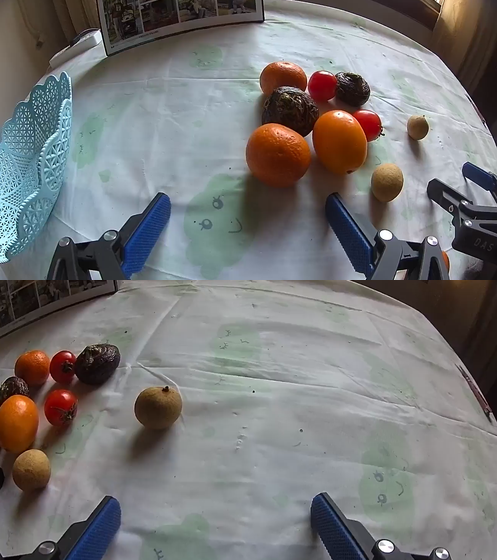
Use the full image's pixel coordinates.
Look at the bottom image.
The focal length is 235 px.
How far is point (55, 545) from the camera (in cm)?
6.3
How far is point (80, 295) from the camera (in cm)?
29.0
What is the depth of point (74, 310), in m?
0.278
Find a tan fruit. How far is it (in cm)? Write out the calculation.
Location: (158, 408)
Endpoints: (133, 408), (181, 408)
Apparent size = 181 - 133 = 48 px
Actual size: about 2.9 cm
Depth = focal length * actual size / apparent size = 235 * 2.9 / 48 = 14.2 cm
